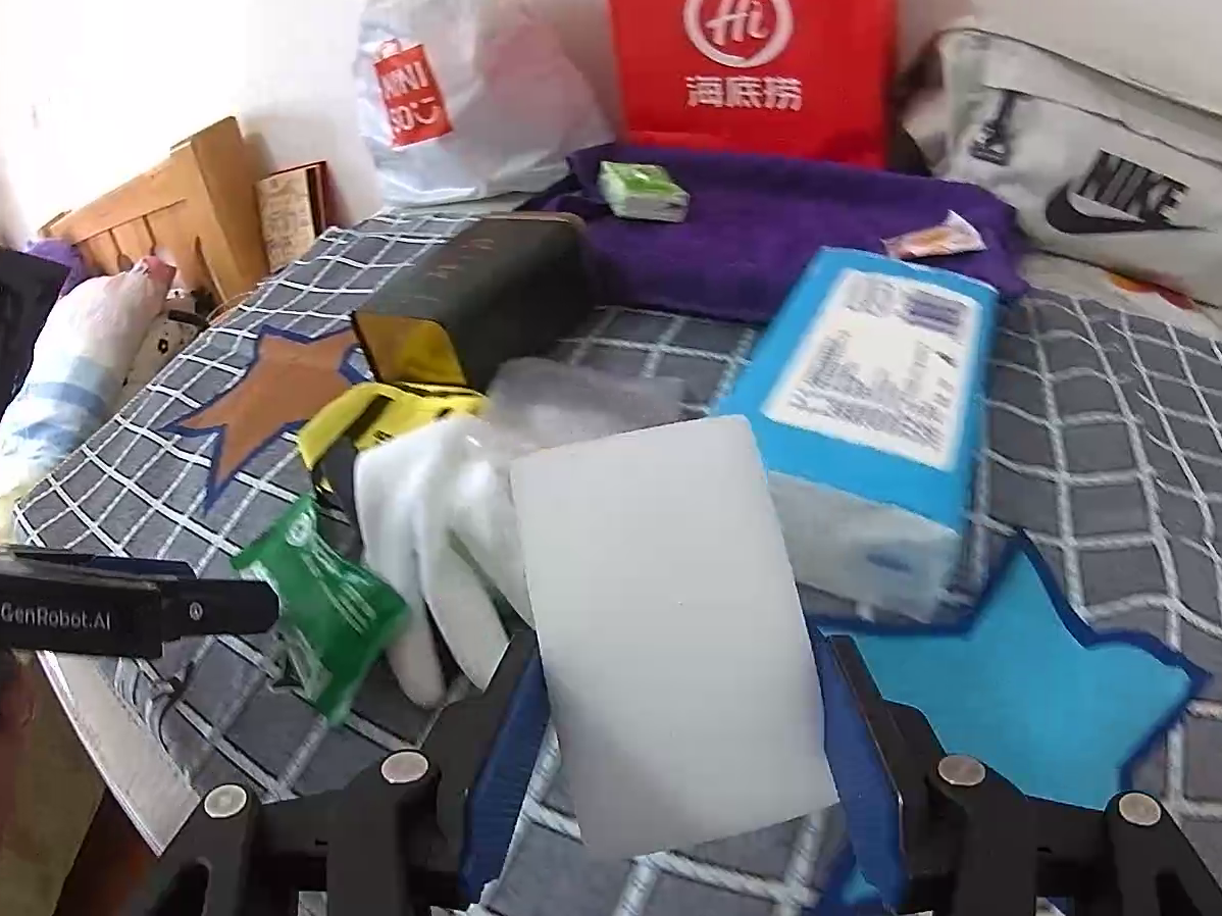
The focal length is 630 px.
Imagine showing someone this image flipped left-to-right; which object would they see farther left, the blue tissue pack or the green packet seen at [339, 611]?
Answer:
the blue tissue pack
A tray lid slides in from the camera's right side. Which is hidden first: the green packet seen at [339, 611] or the blue tissue pack?
Answer:
the blue tissue pack
Does a band rising from the image's bottom edge touch the white foam block seen at [661, 583] before it touches the blue tissue pack?
Answer:
yes
